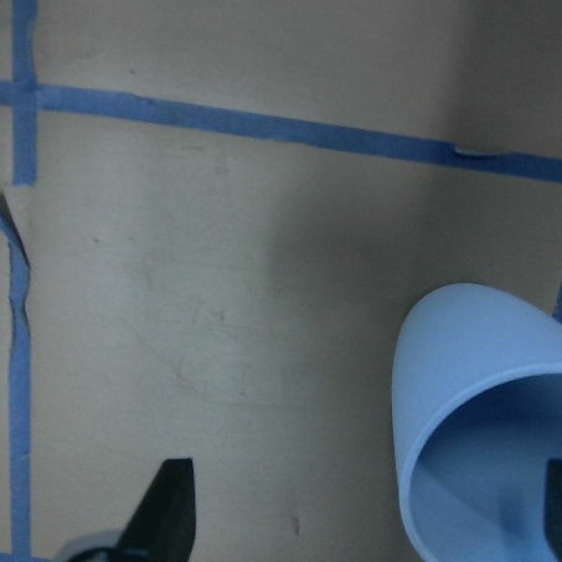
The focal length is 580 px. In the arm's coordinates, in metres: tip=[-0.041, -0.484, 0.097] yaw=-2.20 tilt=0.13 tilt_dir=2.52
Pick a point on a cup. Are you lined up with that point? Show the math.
Cup: at (464, 484)
Where the gripper would land: (349, 336)
Error right in the picture ≈ 0.040 m
Error up in the picture ≈ -0.038 m
Picture right, in the arm's axes = (cos(yaw), sin(yaw)) = (cos(-2.20), sin(-2.20)) = (-0.589, -0.808)
Picture up, in the arm's axes = (-sin(yaw), cos(yaw)) = (0.808, -0.589)
Move = error right × picture right + error up × picture up = 0.040 × (-0.589, -0.808) + (-0.038) × (0.808, -0.589) = (-0.054, -0.010) m
Goal = tip + move = (-0.041, -0.484) + (-0.054, -0.010) = (-0.095, -0.494) m
Length of the move = √((-0.054)² + (-0.010)²) = 0.055 m
Lined up (within 0.02 m)? 0.055 ≥ 0.02, so no
